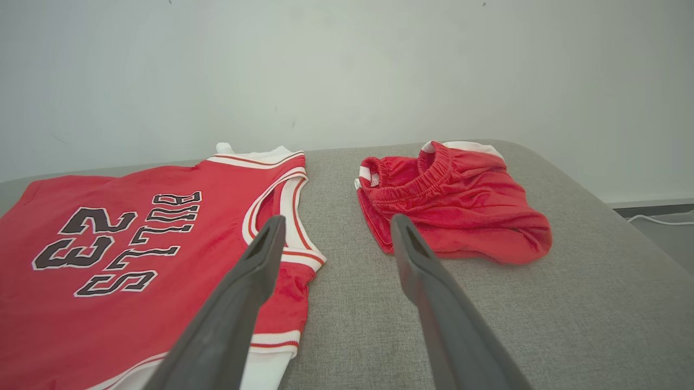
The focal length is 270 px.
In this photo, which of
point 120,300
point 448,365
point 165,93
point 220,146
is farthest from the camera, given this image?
point 165,93

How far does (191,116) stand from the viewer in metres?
0.565

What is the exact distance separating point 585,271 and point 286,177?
314mm

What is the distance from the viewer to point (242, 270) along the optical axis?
0.082 metres

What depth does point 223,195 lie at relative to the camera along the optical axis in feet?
1.071

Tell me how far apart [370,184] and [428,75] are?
0.348 m

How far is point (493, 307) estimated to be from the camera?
0.204m

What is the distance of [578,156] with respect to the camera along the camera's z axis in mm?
645

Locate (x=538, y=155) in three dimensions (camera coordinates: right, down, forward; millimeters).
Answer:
(311, -63, 427)

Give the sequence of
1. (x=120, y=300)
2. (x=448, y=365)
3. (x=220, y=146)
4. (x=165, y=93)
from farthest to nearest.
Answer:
1. (x=165, y=93)
2. (x=220, y=146)
3. (x=120, y=300)
4. (x=448, y=365)

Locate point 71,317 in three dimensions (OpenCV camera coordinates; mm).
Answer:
(-224, 100, 206)

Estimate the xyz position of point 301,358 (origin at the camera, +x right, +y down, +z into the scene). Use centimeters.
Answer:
(-3.0, 11.2, 18.1)

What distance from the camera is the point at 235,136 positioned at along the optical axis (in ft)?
1.940

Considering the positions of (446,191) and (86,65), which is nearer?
(446,191)

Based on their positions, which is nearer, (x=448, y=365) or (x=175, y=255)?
(x=448, y=365)

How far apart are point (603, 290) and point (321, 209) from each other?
26.3 cm

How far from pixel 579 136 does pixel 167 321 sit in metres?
0.837

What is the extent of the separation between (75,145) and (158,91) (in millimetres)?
268

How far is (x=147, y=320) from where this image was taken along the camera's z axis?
202mm

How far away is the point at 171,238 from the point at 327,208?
162 millimetres

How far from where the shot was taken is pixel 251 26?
47.8 cm

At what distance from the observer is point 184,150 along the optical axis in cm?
60.6

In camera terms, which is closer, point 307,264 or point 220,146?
point 307,264
